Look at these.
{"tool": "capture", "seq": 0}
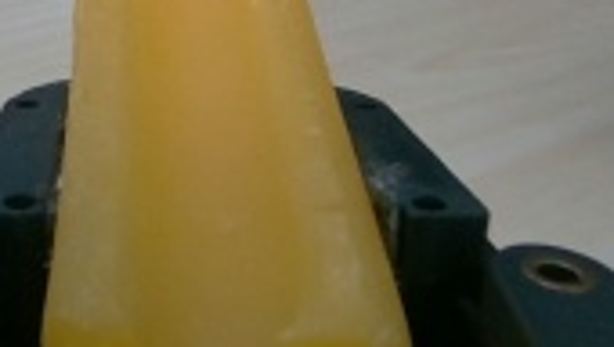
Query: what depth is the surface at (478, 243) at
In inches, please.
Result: About 3.2 inches.
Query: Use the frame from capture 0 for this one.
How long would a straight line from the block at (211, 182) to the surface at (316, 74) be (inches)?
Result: Straight line: 0.8 inches.
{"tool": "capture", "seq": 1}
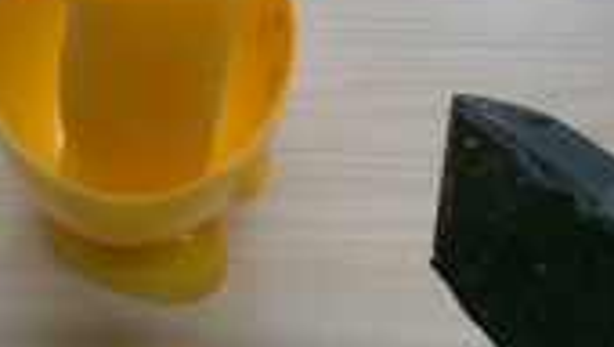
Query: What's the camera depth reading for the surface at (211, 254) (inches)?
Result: It's about 7.9 inches away.
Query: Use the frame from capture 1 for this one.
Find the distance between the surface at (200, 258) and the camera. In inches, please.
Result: About 7.8 inches.
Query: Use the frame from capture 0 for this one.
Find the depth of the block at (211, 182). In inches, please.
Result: About 3.0 inches.
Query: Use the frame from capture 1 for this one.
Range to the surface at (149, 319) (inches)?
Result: Estimated at 7.6 inches.
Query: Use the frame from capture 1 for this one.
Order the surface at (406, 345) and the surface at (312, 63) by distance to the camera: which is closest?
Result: That would be the surface at (406, 345).
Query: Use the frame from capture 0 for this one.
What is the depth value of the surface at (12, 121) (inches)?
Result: That's 3.6 inches.
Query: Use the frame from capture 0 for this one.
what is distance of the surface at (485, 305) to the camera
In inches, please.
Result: Somewhere near 3.0 inches.
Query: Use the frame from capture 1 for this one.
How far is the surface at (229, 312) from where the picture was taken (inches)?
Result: That's 7.8 inches.
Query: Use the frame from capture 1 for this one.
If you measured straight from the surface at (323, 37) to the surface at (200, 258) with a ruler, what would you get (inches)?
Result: I get 4.6 inches.
